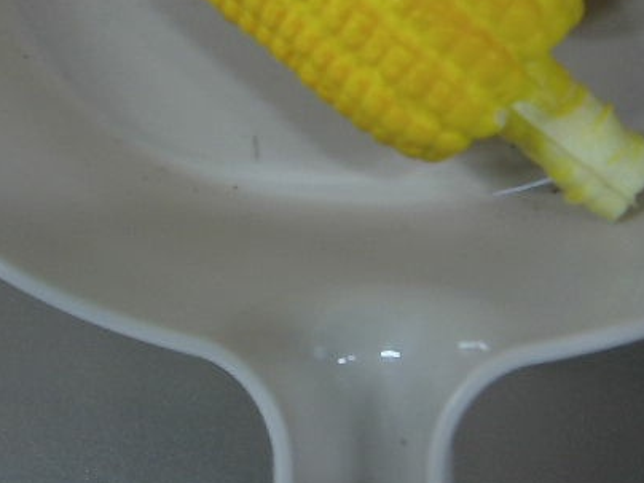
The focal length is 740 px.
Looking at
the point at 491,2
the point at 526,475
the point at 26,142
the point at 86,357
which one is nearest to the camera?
the point at 491,2

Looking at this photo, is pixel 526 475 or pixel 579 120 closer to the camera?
pixel 579 120

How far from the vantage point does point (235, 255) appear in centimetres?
17.4

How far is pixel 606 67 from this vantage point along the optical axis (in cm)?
17.4

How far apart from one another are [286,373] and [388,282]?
3.2 centimetres

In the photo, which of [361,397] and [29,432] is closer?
[361,397]

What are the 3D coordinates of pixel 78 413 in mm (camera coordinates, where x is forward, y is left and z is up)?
(244, 80, -56)

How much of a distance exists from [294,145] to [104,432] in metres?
0.120

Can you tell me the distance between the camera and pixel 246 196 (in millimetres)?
192

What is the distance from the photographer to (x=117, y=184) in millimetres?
186

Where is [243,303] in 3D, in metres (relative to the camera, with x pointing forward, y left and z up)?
(0.161, 0.017, -0.013)

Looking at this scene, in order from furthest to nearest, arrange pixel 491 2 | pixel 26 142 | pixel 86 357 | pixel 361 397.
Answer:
pixel 86 357 → pixel 26 142 → pixel 361 397 → pixel 491 2

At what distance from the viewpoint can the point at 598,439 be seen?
0.201 m

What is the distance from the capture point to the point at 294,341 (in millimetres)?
158

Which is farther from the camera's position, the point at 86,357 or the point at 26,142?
the point at 86,357

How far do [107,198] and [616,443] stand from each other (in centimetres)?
14.6

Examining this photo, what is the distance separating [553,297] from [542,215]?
0.090 feet

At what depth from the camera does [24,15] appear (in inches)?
7.69

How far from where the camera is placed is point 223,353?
0.484 ft

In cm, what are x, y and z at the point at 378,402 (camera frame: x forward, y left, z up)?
(15.9, -1.2, -3.4)

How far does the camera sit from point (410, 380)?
15.7 cm

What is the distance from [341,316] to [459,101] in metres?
0.053

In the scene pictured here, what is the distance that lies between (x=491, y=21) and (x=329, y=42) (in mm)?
31
